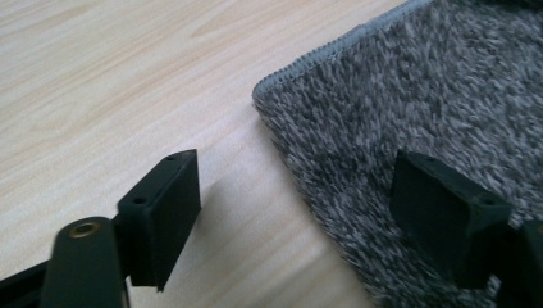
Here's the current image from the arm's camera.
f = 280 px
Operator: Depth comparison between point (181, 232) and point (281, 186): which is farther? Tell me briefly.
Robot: Point (281, 186) is further away.
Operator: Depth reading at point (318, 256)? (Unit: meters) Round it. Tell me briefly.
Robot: Approximately 0.10 m.
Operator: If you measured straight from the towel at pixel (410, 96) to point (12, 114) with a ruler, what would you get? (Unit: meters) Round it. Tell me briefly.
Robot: Approximately 0.18 m.
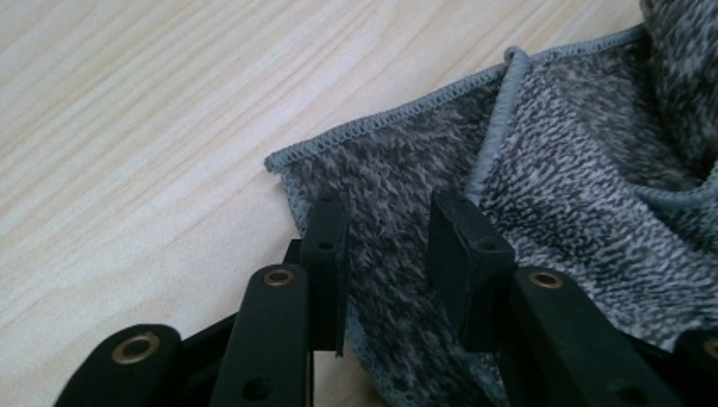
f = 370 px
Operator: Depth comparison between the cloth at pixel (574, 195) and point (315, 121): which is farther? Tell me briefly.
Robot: Point (315, 121) is further away.
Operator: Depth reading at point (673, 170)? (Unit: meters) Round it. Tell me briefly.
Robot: Approximately 0.11 m.
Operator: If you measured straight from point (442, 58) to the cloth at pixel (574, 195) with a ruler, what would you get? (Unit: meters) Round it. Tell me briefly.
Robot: Approximately 0.07 m.
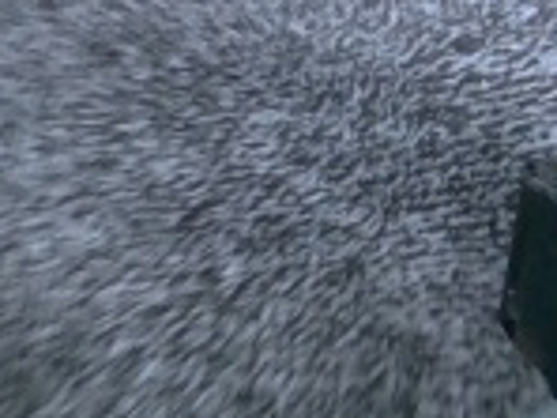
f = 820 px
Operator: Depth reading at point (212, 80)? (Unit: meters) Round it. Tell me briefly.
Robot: Approximately 0.15 m.
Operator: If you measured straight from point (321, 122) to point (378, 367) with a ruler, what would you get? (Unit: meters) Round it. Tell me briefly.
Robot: Approximately 0.04 m.
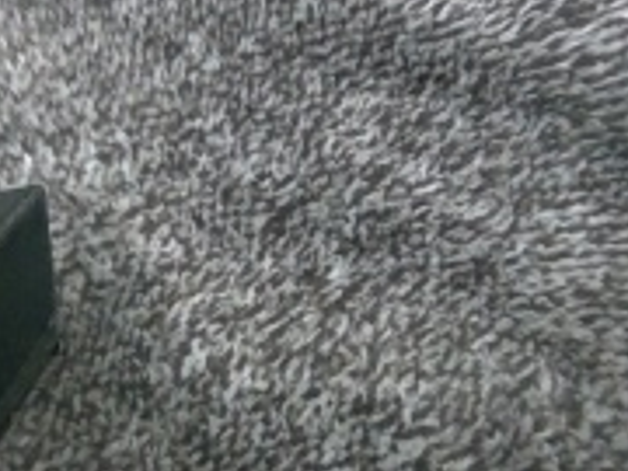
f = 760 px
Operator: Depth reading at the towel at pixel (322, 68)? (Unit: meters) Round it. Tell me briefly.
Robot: Approximately 0.12 m.
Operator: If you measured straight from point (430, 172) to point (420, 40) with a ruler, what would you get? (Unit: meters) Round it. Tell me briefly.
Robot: Approximately 0.02 m.
